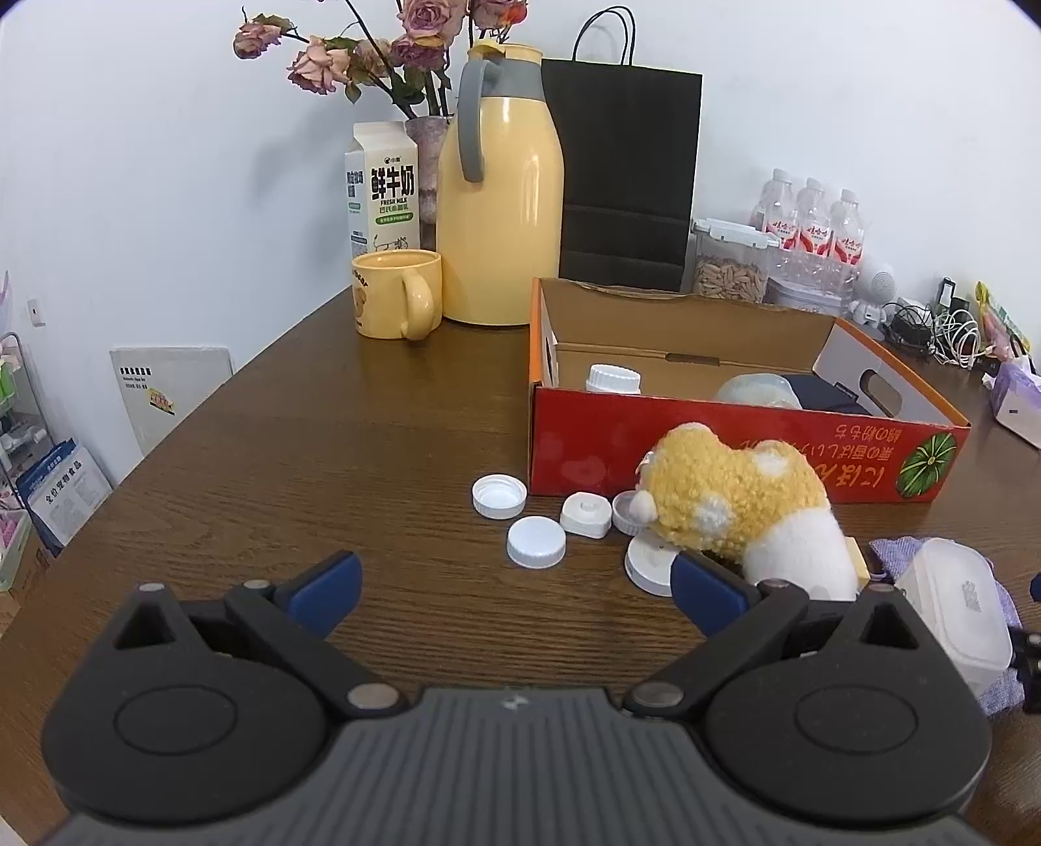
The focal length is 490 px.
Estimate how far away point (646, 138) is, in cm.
51.1
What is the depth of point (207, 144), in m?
0.635
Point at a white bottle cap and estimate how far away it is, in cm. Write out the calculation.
Location: (537, 541)
Endpoints: (507, 542), (565, 542)
Size in the image = 565 − 507 = 58 px
Actual size ≈ 2.9 cm
Distance = focal length × actual size ÷ size in the image = 490 × 2.9 ÷ 58 = 24.5 cm
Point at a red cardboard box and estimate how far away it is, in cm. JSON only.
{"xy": [894, 453], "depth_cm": 25.0}
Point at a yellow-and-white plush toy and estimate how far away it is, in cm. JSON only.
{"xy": [757, 506], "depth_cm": 20.5}
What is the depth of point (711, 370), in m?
0.450
